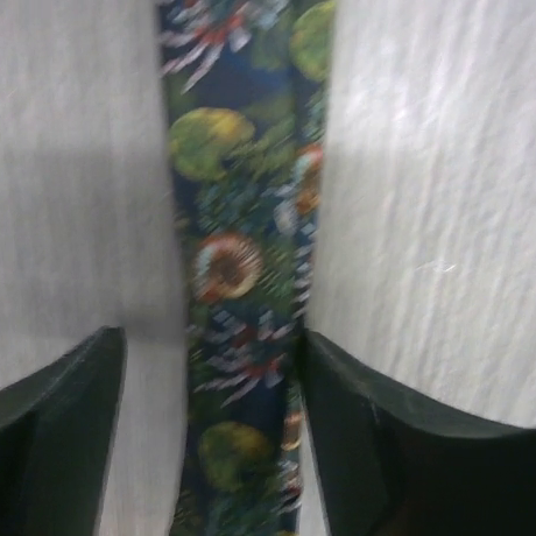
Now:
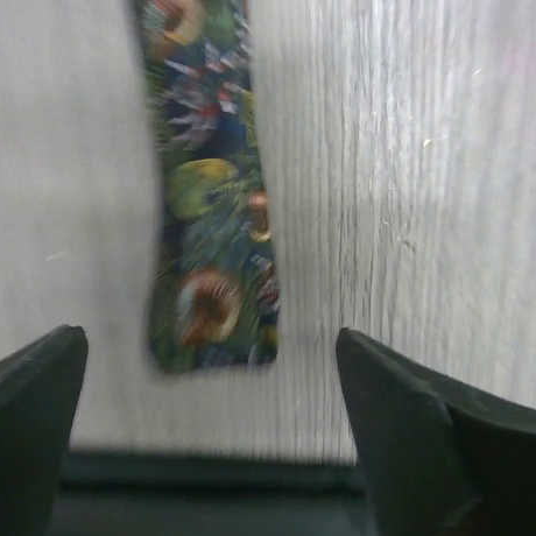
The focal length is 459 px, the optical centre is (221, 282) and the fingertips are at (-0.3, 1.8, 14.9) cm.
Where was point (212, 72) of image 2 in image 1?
[263, 344]
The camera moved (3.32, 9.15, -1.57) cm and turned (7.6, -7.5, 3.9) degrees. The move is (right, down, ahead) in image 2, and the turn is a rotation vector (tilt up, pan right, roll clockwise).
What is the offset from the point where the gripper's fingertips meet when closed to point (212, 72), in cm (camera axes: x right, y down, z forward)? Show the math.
Match in image 1: (263, 344)
Lens distortion: small
Corrected for the turn = (263, 344) rotated by (-7.6, 7.5, -3.9) degrees = (333, 404)
Disparity in y = 404 − 72 = 332 px
Pixels from centre = 404 − 282 = 122 px
Depth = (focal length × move down − pixels from centre × move ahead) ÷ disparity = (459 × 9.15 − 122 × (-1.57)) ÷ 332 = (4199.85 − (-191.54)) ÷ 332 = 4391.39 ÷ 332 = 13.2 cm
Right of the camera = (x − centre x) × depth ÷ focal length = (212 − 221) × 13.2 ÷ 459 = -0.3 cm
Down from the camera = (y − centre y) × depth ÷ focal length = (72 − 282) × 13.2 ÷ 459 = -6.0 cm
Offset = (right, down, depth) − fingertips = (-0.3, -6.0, 13.2) − (-0.3, 1.8, 14.9) = (0.0, -7.8, -1.7) cm
Would the fingertips close on that exact spot? no
